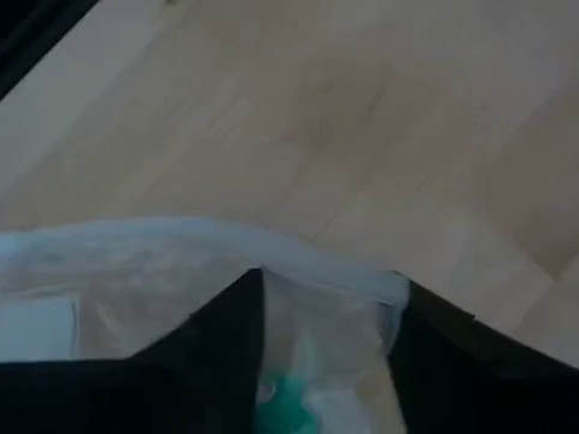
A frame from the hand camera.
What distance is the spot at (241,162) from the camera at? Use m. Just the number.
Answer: 0.15
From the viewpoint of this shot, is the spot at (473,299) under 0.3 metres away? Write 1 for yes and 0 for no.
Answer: 1
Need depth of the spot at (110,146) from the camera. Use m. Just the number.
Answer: 0.15
